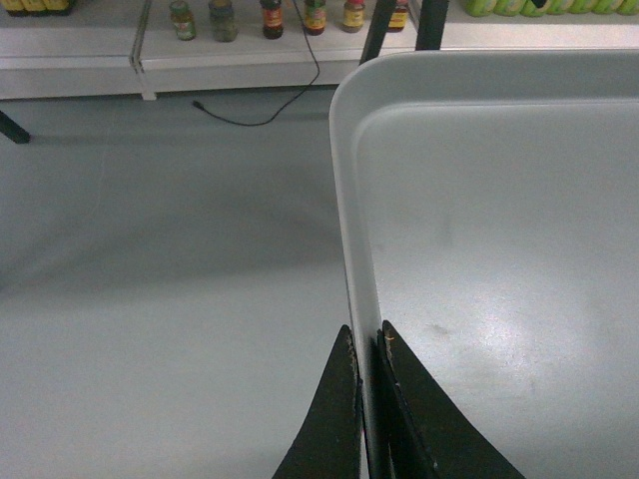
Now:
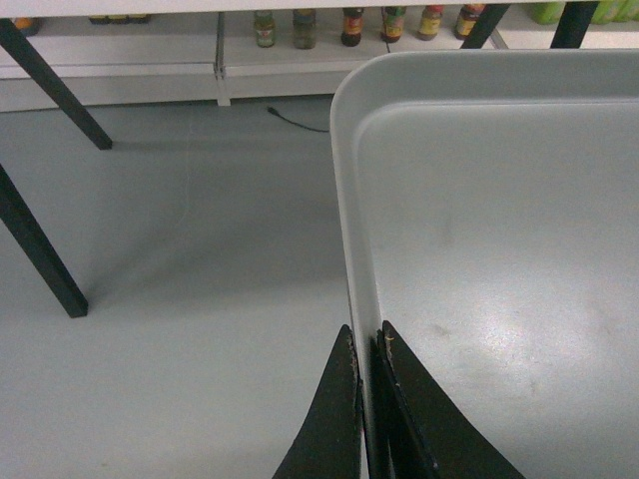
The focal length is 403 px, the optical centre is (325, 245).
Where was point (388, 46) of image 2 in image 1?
[310, 38]
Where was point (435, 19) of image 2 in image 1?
[358, 11]
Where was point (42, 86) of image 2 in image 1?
out of view
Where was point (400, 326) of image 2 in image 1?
moved
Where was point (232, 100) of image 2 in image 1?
[157, 94]
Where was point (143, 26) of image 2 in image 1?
[64, 18]
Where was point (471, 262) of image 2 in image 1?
moved
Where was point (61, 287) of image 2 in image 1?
out of view
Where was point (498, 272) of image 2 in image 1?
moved
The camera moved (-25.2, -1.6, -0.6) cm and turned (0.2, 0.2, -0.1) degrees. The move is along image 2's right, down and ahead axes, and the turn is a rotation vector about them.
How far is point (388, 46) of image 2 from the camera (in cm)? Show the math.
Same point in image 1: (310, 38)
Lens distortion: small
With the camera's turn undone = (310, 38) rotated by (-0.2, -0.2, 0.1) degrees = (309, 40)
Disparity in x = 309 - 388 = -79 px
Pixels from centre = 309 - 325 = -16 px
Depth = (focal length × move right - pixels from centre × move ahead) / disparity = (403 × (-25.2) - (-16) × (-0.6)) / (-79) = (-10155.6 - 9.6) / (-79) = -10165.2 / (-79) = 128.7 cm
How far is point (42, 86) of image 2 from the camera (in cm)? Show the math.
Same point in image 1: out of view, so can't triangulate
Estimated depth ≈ 94.0 cm
